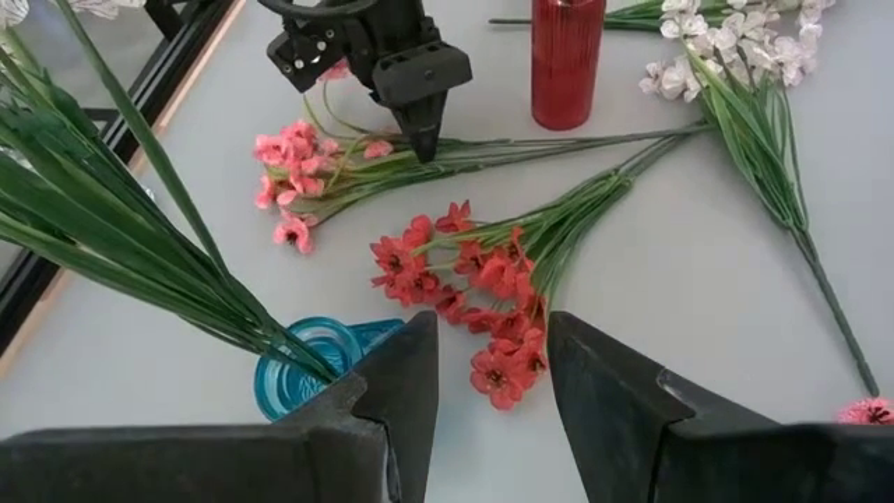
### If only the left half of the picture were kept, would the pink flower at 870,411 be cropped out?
yes

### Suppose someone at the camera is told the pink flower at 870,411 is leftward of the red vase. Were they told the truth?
no

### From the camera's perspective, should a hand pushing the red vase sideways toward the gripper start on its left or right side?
right

